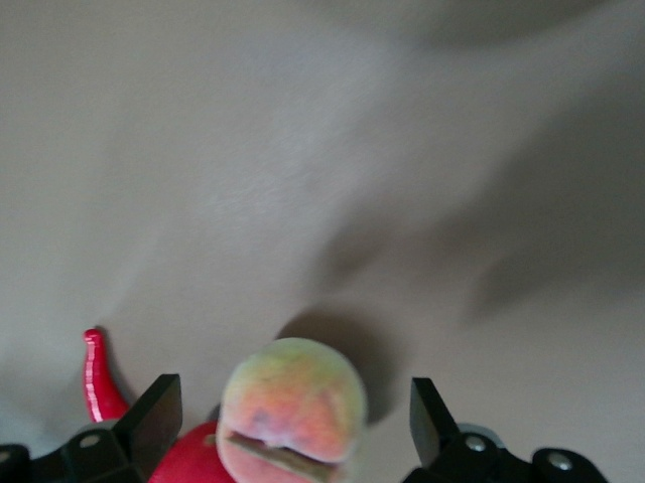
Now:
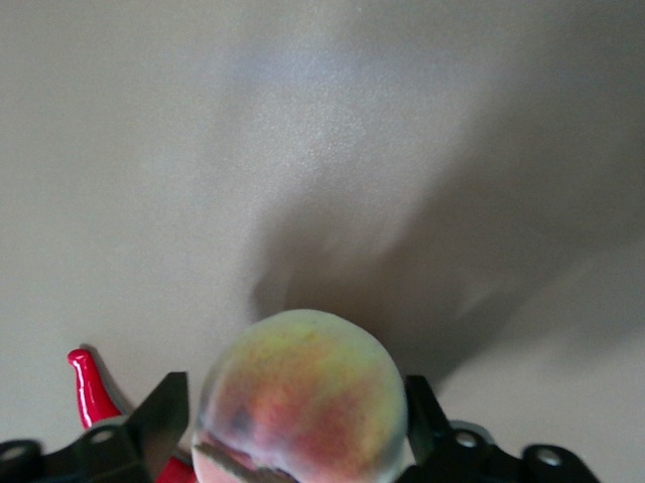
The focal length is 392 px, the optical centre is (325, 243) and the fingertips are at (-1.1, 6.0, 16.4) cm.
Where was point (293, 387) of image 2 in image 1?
[292, 390]
